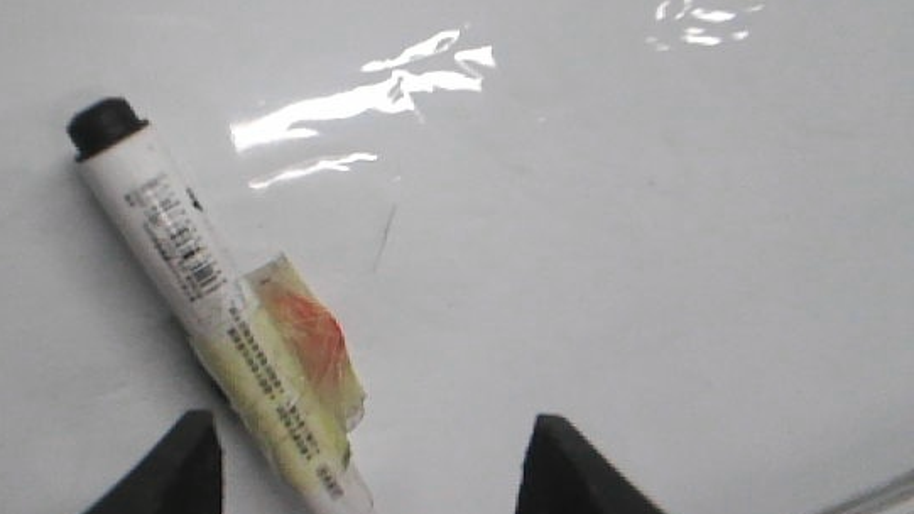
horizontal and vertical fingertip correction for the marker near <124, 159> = 4.7 centimeters to the left / 2.9 centimeters up
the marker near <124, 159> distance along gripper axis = 5.8 centimeters
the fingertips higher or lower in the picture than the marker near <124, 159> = lower
